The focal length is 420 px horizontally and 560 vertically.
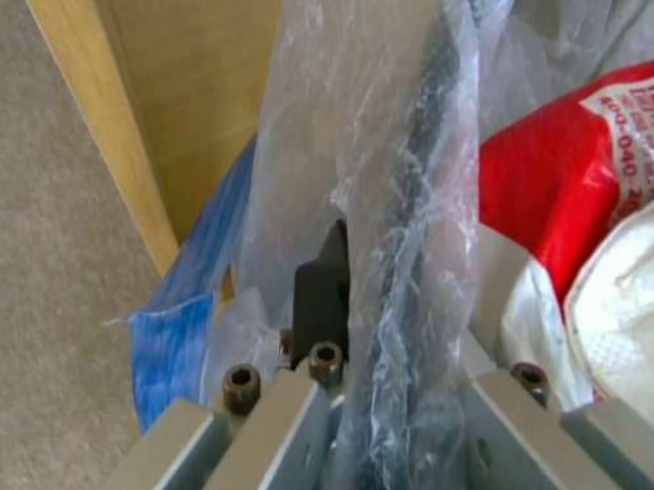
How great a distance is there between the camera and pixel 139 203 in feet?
0.63

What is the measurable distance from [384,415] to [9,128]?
547mm

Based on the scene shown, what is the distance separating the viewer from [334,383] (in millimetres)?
98

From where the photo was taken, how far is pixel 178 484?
0.07m

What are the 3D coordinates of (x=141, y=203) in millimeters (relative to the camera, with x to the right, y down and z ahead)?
(-86, -15, 193)

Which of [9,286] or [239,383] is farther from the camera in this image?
[9,286]

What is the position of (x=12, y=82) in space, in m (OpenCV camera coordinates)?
(-0.372, -0.144, 0.486)

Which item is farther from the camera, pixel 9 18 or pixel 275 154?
pixel 9 18

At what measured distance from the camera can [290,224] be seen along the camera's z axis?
0.15 meters

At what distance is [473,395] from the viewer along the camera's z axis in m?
0.09

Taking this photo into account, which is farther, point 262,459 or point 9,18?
point 9,18

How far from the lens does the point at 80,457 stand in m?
0.39

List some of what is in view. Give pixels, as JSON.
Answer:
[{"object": "red wrapper", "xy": [585, 168]}]

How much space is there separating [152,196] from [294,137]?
0.08m

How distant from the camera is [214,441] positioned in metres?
0.08

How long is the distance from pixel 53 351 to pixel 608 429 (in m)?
0.47

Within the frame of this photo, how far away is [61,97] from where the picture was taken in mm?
486
